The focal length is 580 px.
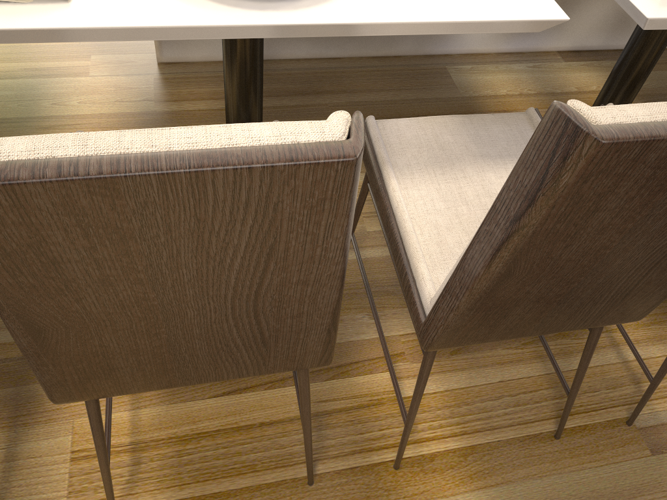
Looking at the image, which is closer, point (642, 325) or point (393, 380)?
point (393, 380)

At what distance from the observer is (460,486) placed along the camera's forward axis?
1201 mm

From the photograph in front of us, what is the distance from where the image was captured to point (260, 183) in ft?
1.60

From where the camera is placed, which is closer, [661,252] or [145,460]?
[661,252]

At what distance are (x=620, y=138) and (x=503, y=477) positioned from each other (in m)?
0.92

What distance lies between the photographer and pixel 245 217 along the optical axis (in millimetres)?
525

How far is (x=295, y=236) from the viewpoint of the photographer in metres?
0.57

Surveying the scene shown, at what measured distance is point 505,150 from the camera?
117 centimetres

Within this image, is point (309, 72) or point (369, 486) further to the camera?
point (309, 72)

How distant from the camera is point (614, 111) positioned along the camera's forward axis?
566mm

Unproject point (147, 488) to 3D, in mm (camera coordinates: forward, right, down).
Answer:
(1135, -366, 517)

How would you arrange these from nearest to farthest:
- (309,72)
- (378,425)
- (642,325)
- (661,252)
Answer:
(661,252) → (378,425) → (642,325) → (309,72)

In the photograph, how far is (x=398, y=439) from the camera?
1250 millimetres

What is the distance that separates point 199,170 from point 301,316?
1.05 ft

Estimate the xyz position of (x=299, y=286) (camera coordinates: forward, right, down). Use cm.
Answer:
(66, -4, 7)

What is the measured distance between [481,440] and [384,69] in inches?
54.3

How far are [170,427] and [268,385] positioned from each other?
22cm

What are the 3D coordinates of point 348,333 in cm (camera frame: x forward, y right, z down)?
(141, 4, 26)

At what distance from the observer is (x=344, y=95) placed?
79.6 inches

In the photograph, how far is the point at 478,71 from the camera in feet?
7.23

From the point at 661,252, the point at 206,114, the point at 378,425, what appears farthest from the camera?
the point at 206,114

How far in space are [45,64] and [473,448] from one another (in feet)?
5.87

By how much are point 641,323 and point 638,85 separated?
712 millimetres
